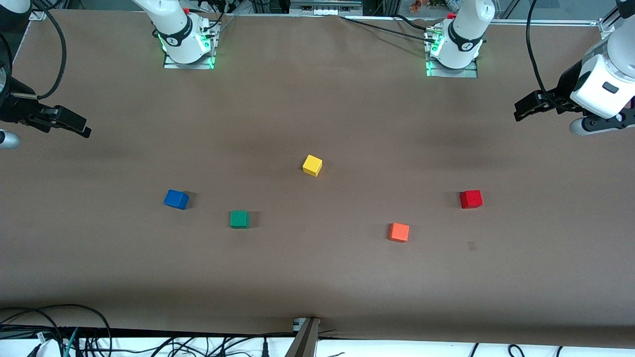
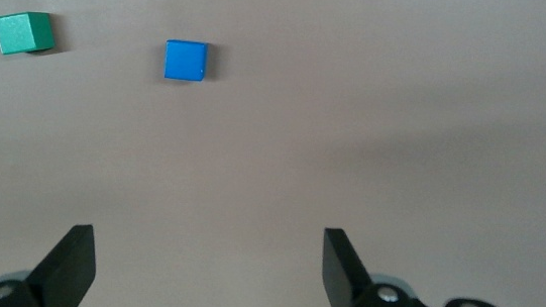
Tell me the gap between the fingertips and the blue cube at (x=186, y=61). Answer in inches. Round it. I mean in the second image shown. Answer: 14
